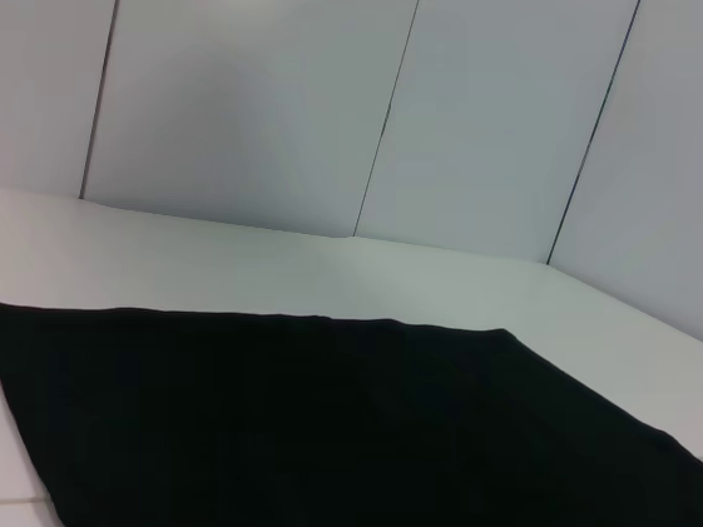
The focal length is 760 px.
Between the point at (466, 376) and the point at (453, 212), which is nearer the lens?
point at (466, 376)
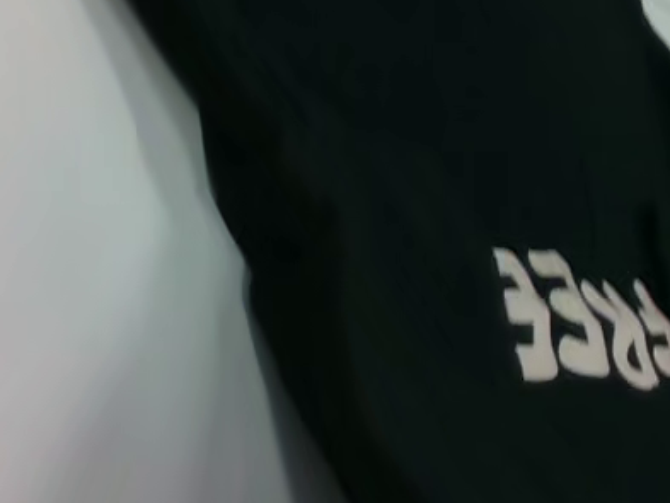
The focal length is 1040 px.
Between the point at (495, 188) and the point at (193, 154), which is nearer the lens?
point at (193, 154)
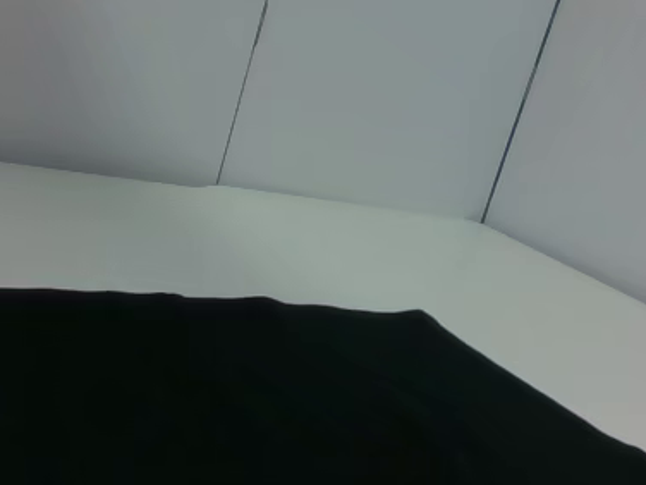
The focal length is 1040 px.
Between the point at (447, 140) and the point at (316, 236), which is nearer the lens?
point at (316, 236)
